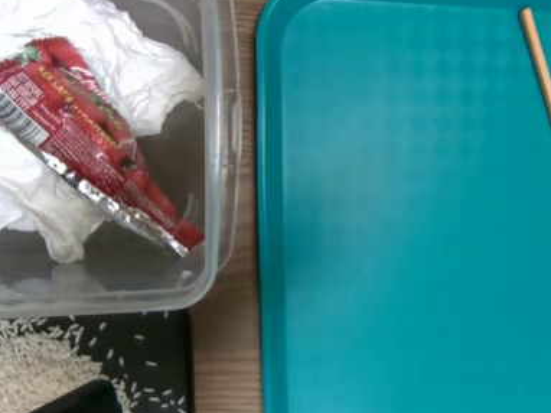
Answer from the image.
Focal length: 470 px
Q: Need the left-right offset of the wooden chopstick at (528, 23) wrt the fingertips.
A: That's 13 cm right.
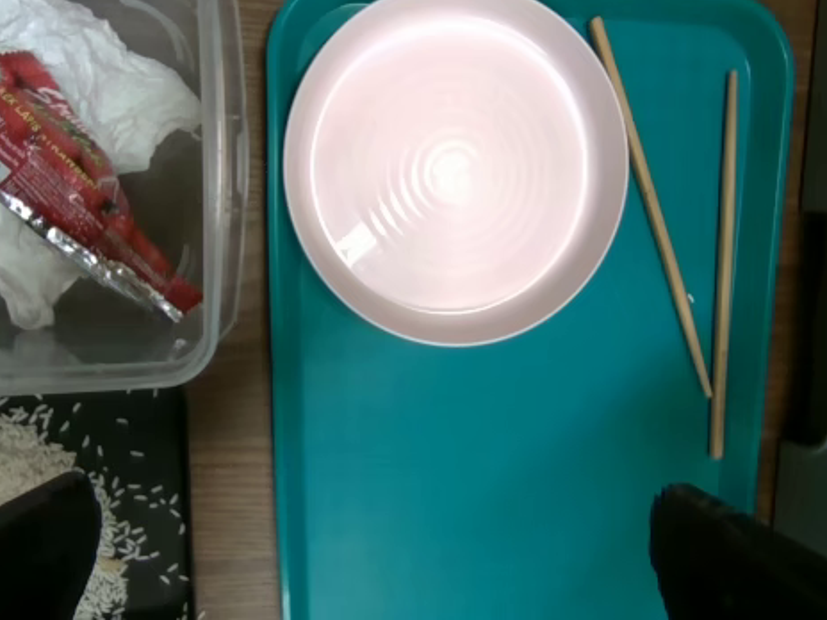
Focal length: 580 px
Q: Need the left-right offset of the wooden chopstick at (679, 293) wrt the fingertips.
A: That's 18 cm right.
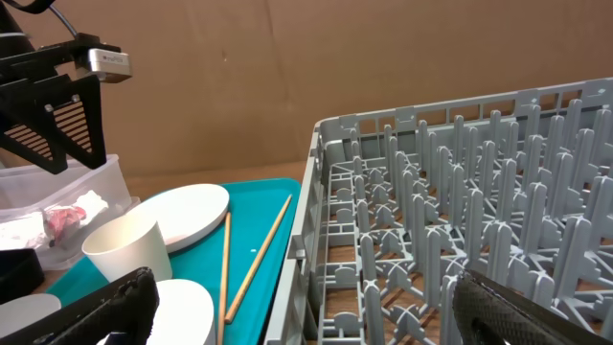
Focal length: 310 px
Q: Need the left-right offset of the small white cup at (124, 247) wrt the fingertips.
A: That's 18 cm left.
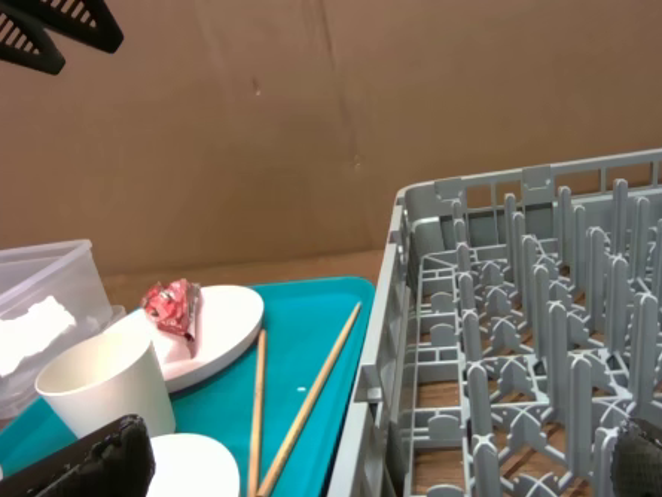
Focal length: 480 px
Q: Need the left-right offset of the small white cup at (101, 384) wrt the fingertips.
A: That's 18 cm left.
